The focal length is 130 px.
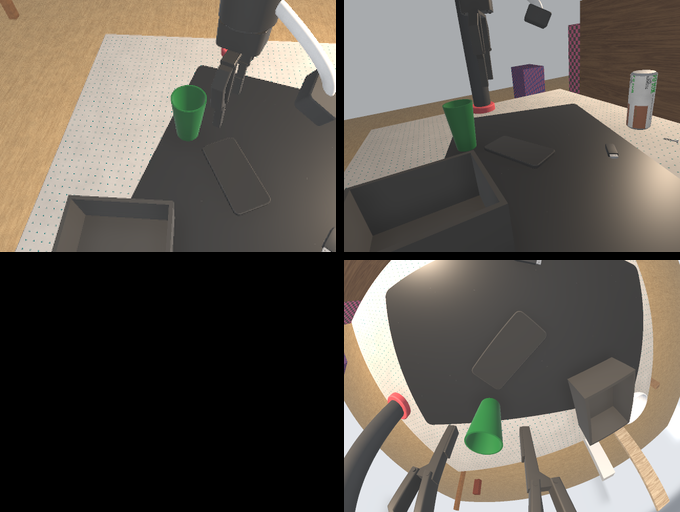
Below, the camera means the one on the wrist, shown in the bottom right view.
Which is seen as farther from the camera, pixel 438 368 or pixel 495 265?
pixel 438 368

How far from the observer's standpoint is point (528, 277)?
18.2cm

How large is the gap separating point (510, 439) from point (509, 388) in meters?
0.173

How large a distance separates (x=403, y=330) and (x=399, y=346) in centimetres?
4.2

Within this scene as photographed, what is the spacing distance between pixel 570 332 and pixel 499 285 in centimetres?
16.6

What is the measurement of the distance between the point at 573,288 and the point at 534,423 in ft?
1.094

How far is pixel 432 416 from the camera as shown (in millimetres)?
323

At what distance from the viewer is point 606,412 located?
0.321m

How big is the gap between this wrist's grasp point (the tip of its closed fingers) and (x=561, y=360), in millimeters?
209

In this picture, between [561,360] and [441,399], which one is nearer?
[561,360]

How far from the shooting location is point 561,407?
316 mm

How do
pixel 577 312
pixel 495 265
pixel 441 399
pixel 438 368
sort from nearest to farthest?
pixel 495 265, pixel 577 312, pixel 438 368, pixel 441 399

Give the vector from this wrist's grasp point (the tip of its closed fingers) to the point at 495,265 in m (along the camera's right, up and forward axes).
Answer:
(-0.005, 0.269, 0.038)

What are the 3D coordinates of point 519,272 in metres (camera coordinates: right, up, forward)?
(0.013, 0.209, 0.177)

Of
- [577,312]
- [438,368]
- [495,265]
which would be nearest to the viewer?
[495,265]

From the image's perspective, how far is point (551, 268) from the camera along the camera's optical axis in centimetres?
17.0

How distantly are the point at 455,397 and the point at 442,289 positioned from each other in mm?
244

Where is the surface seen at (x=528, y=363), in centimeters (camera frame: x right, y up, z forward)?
(3.5, 4.5, 26.2)

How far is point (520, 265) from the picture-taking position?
0.169 m

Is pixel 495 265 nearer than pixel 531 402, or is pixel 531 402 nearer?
pixel 495 265

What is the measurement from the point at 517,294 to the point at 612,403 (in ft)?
1.280

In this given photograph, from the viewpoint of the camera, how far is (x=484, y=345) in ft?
0.794

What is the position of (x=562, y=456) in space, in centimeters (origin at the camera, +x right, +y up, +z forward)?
(86.9, -122.0, 190.3)

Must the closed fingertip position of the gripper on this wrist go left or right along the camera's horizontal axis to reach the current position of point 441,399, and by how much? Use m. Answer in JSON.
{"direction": "left", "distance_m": 0.152}

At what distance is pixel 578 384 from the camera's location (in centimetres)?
24.6

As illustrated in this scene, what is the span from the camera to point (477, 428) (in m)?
0.197
